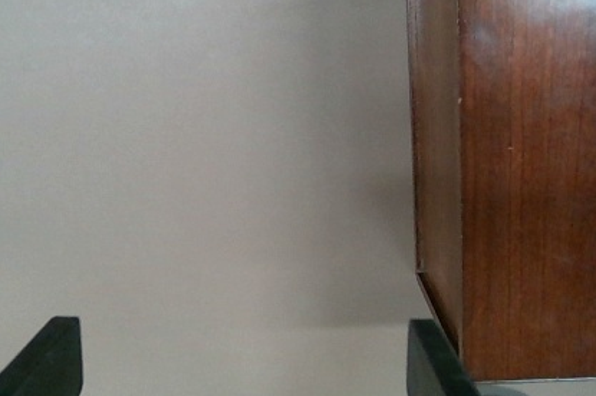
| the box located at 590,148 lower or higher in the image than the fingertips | higher |
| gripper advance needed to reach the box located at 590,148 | 247mm |
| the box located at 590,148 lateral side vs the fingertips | right |
